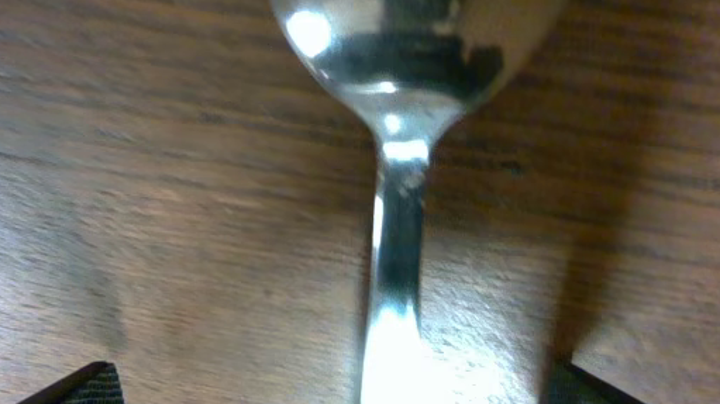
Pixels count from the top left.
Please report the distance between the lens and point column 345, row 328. 96mm
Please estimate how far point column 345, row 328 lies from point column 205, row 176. 42mm
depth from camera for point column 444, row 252 89mm
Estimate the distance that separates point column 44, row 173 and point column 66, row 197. 6mm
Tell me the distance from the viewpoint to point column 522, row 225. 87mm
